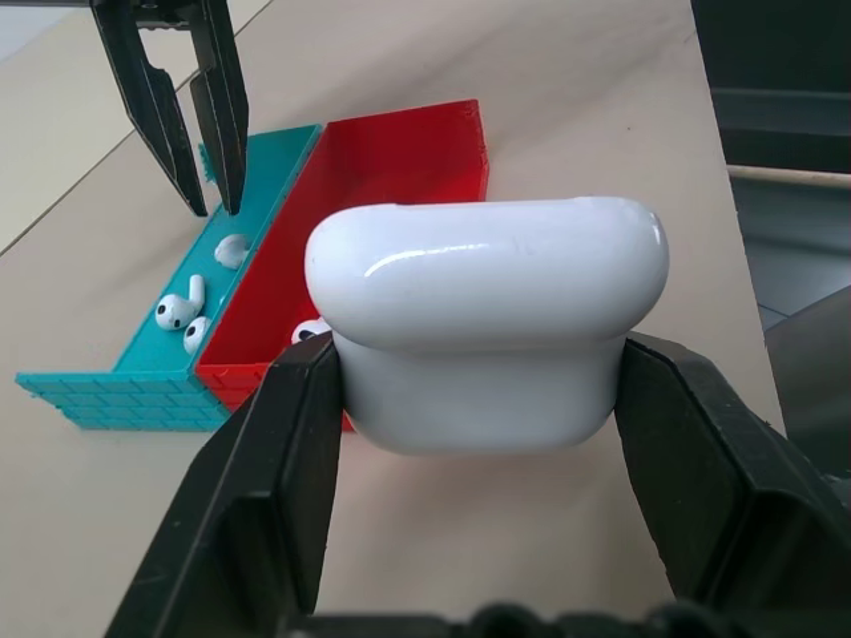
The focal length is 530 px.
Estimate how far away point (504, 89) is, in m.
0.282
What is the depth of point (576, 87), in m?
0.267
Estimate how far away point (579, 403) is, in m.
0.089
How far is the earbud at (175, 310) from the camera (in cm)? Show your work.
True size ≈ 2.2 cm
Edge pixels: (158, 323), (204, 289)
Size in the image = √((204 − 158)² + (323 − 289)²) = 57 px
Depth = focal length × true size ÷ size in the image = 530 × 2.2 ÷ 57 = 20.5 cm
